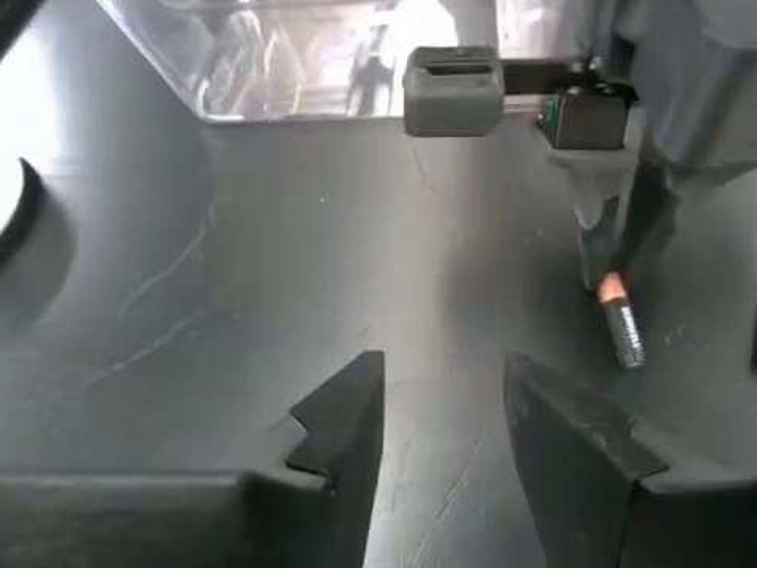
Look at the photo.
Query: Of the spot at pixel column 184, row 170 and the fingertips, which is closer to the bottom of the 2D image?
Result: the fingertips
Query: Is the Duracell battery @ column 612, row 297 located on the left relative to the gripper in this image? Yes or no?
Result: no
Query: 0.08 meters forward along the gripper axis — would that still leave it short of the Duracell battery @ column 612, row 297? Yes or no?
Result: yes
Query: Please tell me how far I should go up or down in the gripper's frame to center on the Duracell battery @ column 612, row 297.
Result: 0.025 meters down
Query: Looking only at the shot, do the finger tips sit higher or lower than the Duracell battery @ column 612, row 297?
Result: lower
